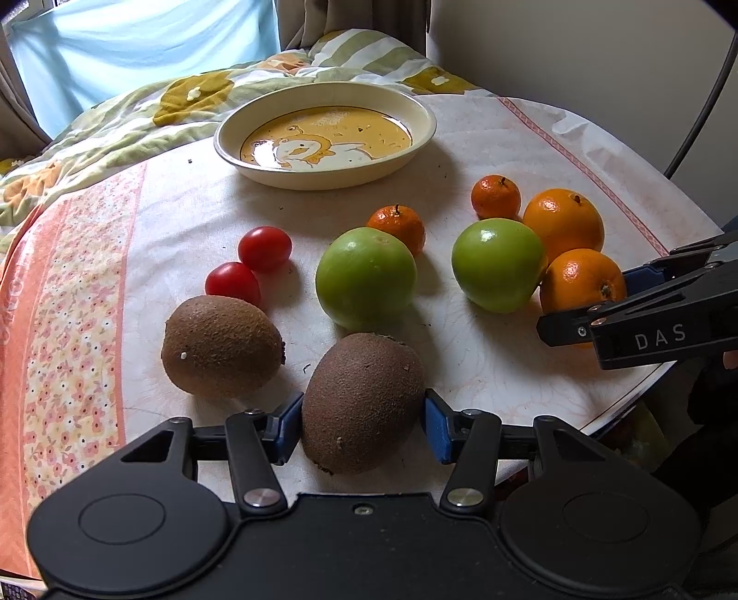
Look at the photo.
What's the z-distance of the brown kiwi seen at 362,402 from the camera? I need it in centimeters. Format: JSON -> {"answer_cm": 12.0}
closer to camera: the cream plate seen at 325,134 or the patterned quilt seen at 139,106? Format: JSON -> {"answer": "cream plate"}
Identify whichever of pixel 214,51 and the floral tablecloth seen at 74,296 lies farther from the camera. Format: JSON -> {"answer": "pixel 214,51"}
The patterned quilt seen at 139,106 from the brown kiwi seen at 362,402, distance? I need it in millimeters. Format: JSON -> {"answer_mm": 1153}
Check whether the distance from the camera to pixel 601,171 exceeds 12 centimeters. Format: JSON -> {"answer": true}
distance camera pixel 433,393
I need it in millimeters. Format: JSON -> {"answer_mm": 136}
